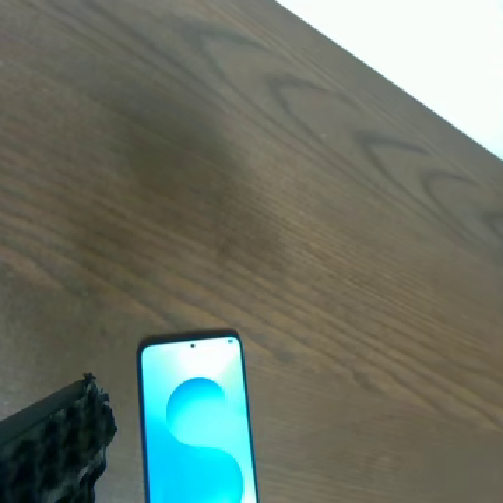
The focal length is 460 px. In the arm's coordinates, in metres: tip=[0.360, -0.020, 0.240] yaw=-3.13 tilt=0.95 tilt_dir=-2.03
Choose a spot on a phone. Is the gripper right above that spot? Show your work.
Phone: pixel (192, 372)
Spot straight below the gripper: (106, 415)
Offset right in the picture ≈ 0.050 m
Offset up in the picture ≈ 0.029 m
Picture right, in the arm's axes = (cos(yaw), sin(yaw)) = (cos(-3.13), sin(-3.13)) = (-1.000, -0.012)
Picture up, in the arm's axes = (-sin(yaw), cos(yaw)) = (0.012, -1.000)
Move = offset right × picture right + offset up × picture up = 0.050 × (-1.000, -0.012) + 0.029 × (0.012, -1.000) = (-0.050, -0.030) m
Goal = tip + move = (0.360, -0.020) + (-0.050, -0.030) = (0.310, -0.050) m
Length of the move = √((-0.050)² + (-0.030)²) = 0.058 m
Lined up (within 0.02 m)? 0.058 ≥ 0.02, so no
